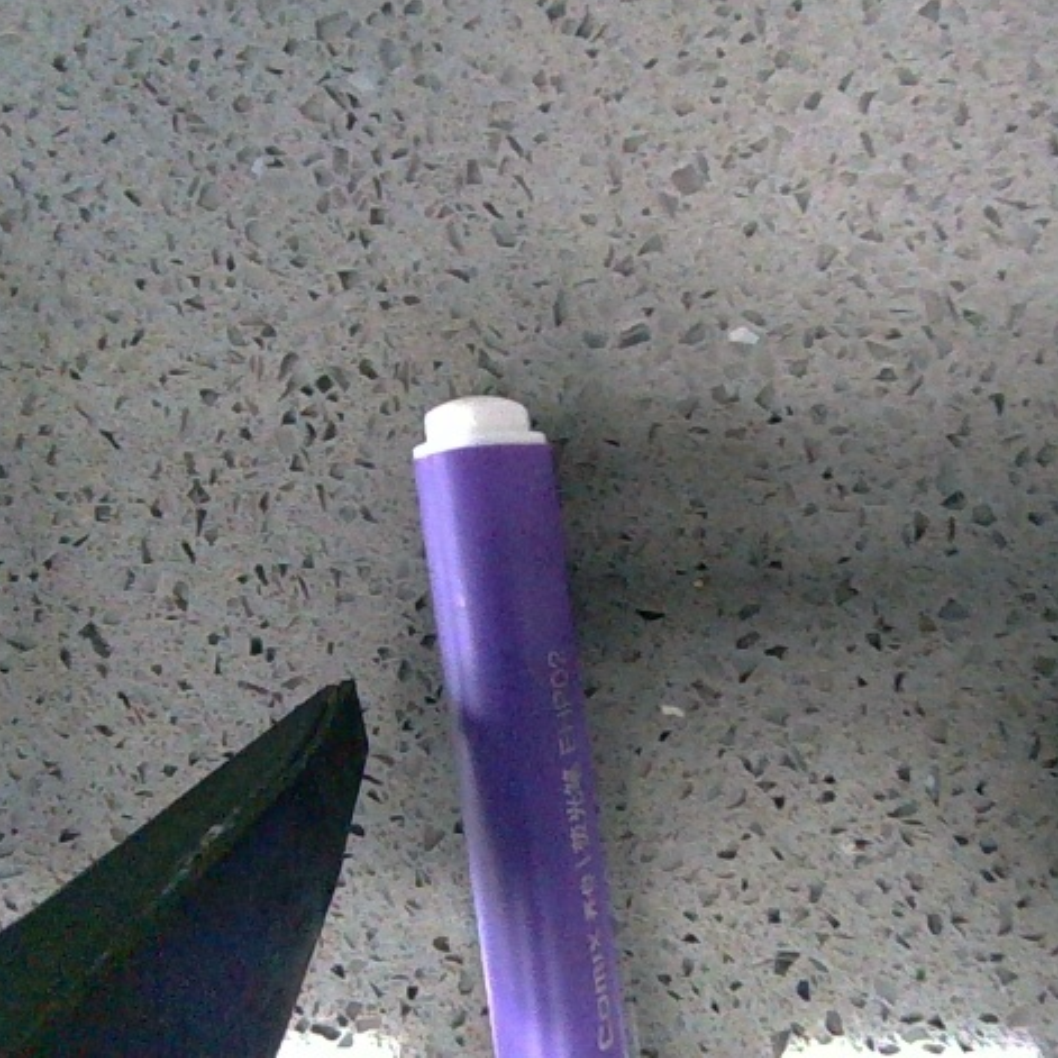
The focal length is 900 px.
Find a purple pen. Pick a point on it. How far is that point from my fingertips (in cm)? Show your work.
Where the fingertips would meet: at (709, 720), depth ≈ 10.2 cm
Purple pen: at (484, 468), depth ≈ 9.6 cm
Ahead = object depth - fingertip depth = 9.6 - 10.2 = -0.6 cm
Right of the fingertips ≈ -2.5 cm
Down from the fingertips ≈ -2.8 cm
Distance = sqrt(ahead^2 + right^2 + down^2) = sqrt((-0.6)^2 + (-2.5)^2 + (-2.8)^2) = 3.8 cm
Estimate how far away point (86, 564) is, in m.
0.112
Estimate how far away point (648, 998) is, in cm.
11.0
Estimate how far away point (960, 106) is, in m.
0.105
